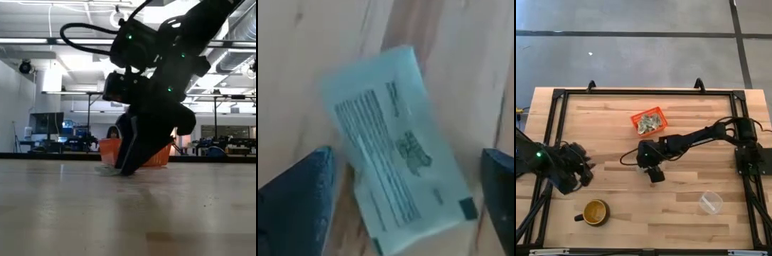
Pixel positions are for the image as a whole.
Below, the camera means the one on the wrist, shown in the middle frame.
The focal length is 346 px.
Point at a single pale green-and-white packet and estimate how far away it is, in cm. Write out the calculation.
Location: (398, 149)
Opposite edges: (358, 60), (428, 236)
Apparent span = √((428 - 358)² + (236 - 60)²) = 189 px
Real span ≈ 5.9 cm
Depth = focal length · real span / apparent span = 346 · 5.9 / 189 = 10.8 cm
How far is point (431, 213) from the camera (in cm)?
10.7
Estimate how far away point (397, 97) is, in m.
0.107
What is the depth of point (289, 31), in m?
0.116
